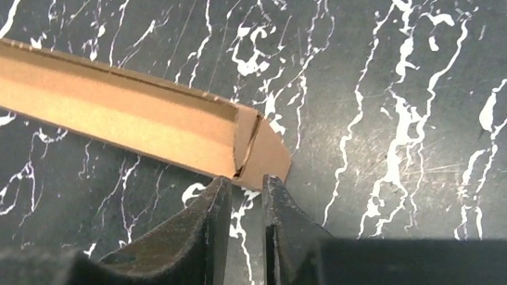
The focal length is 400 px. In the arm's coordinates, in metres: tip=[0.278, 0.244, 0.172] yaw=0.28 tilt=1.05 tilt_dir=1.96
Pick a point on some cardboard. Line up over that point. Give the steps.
Cardboard: at (172, 122)
Where the gripper would land: (289, 195)
Error right in the picture ~ -0.036 m
Error up in the picture ~ 0.029 m
Picture right, in the arm's axes = (cos(yaw), sin(yaw)) = (cos(0.28), sin(0.28)) = (0.961, 0.276)
Picture up, in the arm's axes = (-sin(yaw), cos(yaw)) = (-0.276, 0.961)
Move = error right * picture right + error up * picture up = -0.036 * (0.961, 0.276) + 0.029 * (-0.276, 0.961) = (-0.043, 0.018) m
Target = tip + move = (0.278, 0.244) + (-0.043, 0.018) = (0.235, 0.262) m
Distance to move = sqrt((-0.043)**2 + 0.018**2) = 0.047 m
Already lined up (within 0.02 m)? 0.047 >= 0.02, so no
